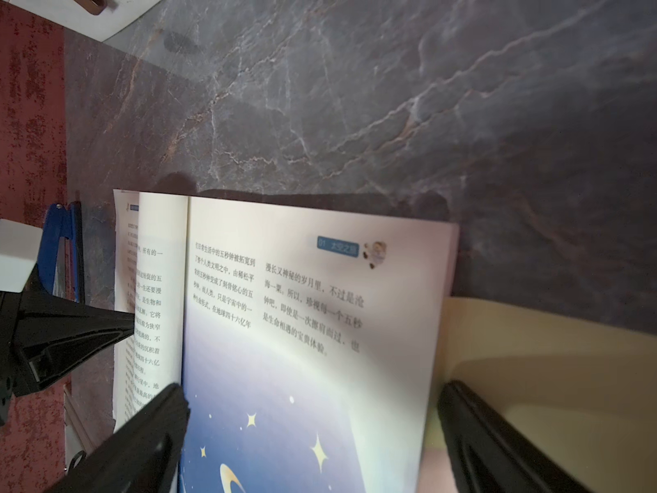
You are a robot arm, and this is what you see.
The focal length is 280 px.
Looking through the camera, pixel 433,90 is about 0.102 m away.
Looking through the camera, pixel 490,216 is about 0.094 m away.
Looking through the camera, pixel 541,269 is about 0.087 m away.
